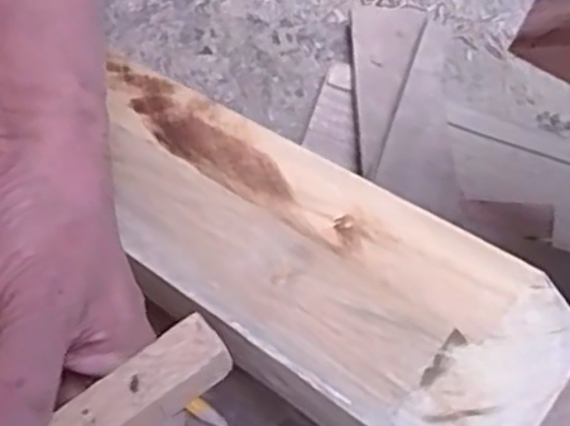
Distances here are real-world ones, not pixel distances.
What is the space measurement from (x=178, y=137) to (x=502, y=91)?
0.930 meters

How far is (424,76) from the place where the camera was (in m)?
1.119

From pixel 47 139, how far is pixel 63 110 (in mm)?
13

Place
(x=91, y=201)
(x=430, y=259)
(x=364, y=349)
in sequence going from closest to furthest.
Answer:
(x=91, y=201) < (x=364, y=349) < (x=430, y=259)

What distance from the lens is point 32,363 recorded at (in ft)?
0.793

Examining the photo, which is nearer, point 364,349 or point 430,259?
point 364,349

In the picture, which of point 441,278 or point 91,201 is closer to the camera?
point 91,201

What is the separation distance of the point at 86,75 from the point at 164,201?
93 mm

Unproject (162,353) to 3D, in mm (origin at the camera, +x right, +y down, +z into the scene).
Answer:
(-42, 47, 263)

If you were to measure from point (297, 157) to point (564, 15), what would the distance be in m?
0.161

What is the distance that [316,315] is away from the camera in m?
0.327

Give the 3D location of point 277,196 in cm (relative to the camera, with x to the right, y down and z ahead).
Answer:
(-0.5, -0.8, 37.9)

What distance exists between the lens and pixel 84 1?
292mm

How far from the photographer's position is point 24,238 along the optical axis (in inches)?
10.21

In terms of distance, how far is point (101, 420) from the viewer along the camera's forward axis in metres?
0.250

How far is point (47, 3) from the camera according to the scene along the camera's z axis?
11.24 inches

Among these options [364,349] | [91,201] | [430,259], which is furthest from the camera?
[430,259]

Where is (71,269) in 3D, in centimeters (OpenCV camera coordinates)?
(-7.3, 1.9, 26.3)

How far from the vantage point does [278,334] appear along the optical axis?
1.064 feet

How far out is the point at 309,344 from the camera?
320 millimetres

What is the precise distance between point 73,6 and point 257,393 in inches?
9.02
